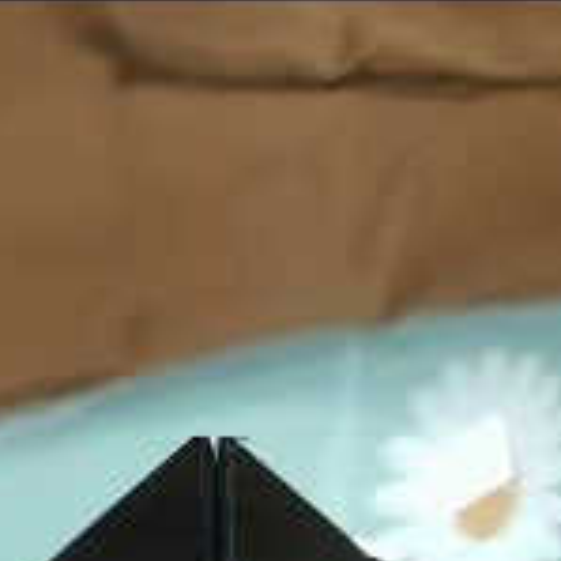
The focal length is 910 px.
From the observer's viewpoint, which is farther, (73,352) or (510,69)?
(510,69)

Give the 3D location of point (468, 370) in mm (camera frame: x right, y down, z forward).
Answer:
(76, 37, 370)

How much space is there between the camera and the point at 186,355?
0.295 metres

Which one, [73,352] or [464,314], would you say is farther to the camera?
[464,314]

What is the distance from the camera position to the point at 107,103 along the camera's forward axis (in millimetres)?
278

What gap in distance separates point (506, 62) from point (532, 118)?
0.028m

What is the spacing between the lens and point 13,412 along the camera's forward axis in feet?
0.856

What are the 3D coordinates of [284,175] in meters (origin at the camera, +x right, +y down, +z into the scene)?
(0.001, -0.036, 0.316)

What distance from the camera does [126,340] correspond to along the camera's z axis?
0.926 ft

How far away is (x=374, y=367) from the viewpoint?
341mm

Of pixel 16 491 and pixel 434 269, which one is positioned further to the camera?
pixel 434 269

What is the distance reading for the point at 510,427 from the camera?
0.385 metres

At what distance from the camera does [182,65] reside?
29.2cm

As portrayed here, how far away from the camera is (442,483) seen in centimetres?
36.3

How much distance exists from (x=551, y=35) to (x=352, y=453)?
196mm

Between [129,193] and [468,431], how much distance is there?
0.577 ft

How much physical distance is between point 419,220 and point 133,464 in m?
0.147

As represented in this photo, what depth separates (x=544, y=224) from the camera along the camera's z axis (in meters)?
0.394

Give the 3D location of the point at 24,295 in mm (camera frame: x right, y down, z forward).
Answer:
(-75, 4, 263)

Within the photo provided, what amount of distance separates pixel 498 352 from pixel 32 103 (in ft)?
0.709

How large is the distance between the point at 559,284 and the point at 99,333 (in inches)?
8.51
